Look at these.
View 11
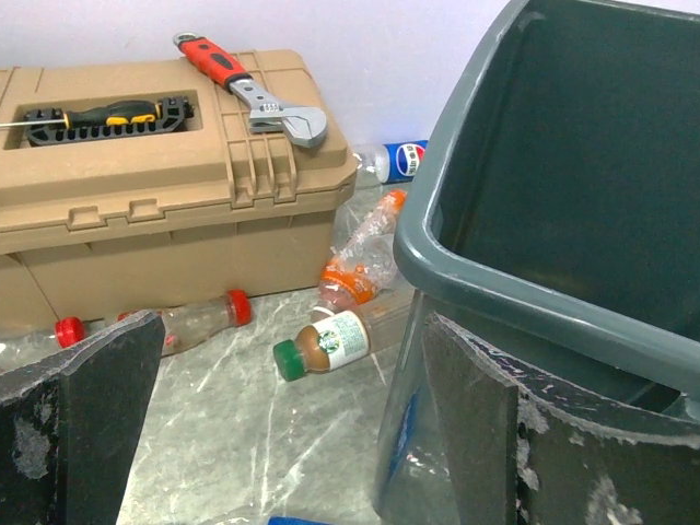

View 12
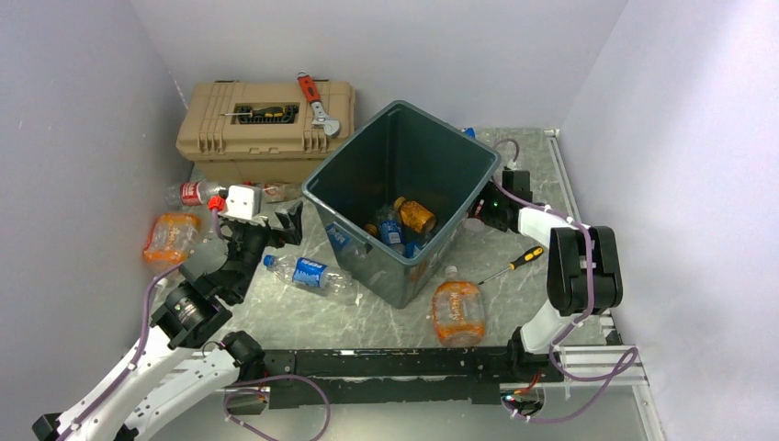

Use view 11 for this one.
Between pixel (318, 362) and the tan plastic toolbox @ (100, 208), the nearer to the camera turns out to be the tan plastic toolbox @ (100, 208).
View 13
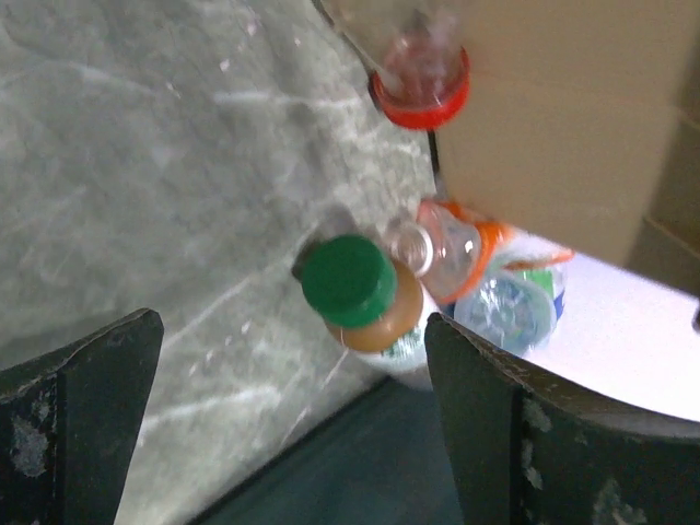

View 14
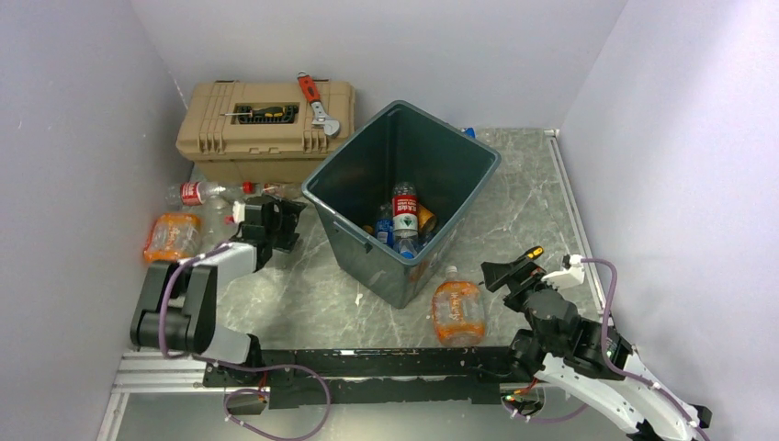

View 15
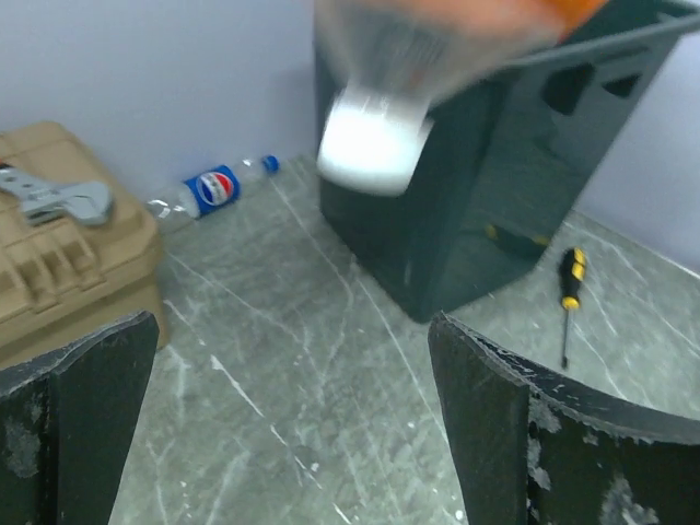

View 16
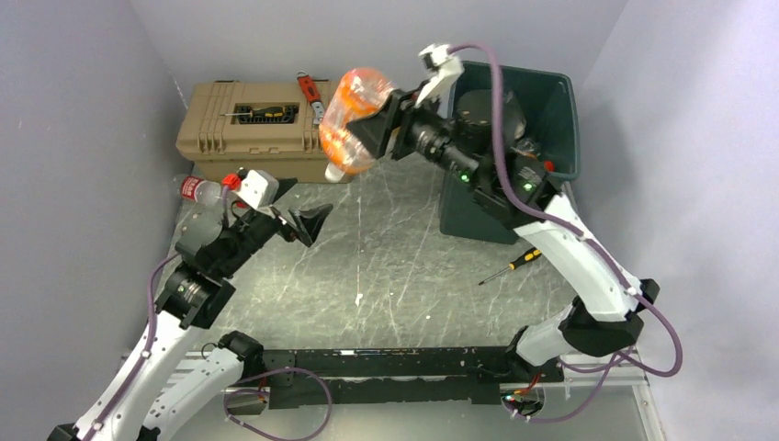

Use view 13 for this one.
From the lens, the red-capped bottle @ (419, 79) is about 19.2 cm away.
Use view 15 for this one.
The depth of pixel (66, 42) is 50.4 cm.
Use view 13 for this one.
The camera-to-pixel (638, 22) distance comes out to 16.3 cm.
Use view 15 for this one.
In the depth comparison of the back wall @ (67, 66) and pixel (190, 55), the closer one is the back wall @ (67, 66).
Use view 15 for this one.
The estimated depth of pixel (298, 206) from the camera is 75.3 cm.
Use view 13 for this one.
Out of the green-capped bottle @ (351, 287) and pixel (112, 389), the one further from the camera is the green-capped bottle @ (351, 287).
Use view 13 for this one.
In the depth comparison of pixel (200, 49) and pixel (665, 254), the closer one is pixel (200, 49).
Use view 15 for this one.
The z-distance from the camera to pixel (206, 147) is 71.0 cm.
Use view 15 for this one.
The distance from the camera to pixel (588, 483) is 6.6 cm.
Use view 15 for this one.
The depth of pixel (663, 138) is 71.1 cm.
